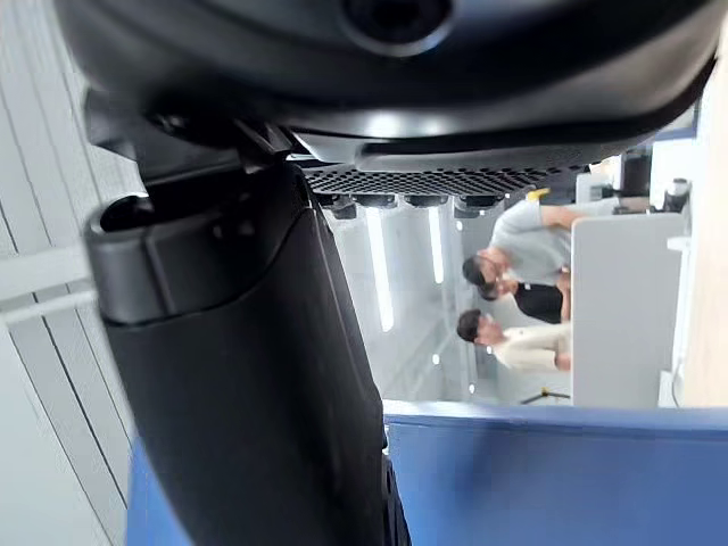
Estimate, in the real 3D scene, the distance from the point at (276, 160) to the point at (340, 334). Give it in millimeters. ~38 millimeters
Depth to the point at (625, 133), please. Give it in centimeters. The depth is 5.6 centimeters.
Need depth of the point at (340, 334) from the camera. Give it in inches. The point at (340, 334) sits about 3.0 inches away.
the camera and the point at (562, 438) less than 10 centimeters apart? No
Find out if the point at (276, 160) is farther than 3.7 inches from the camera No
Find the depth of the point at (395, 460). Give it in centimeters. Looks like 15.0 centimeters.
